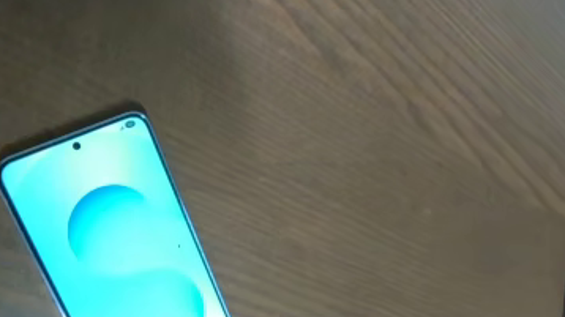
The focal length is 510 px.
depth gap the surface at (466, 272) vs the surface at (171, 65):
13.8 centimetres
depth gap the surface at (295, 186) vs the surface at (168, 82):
4.5 centimetres
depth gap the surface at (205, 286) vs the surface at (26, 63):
3.7 centimetres
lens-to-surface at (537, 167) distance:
46.0 centimetres
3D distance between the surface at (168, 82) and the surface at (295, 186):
9.5 centimetres
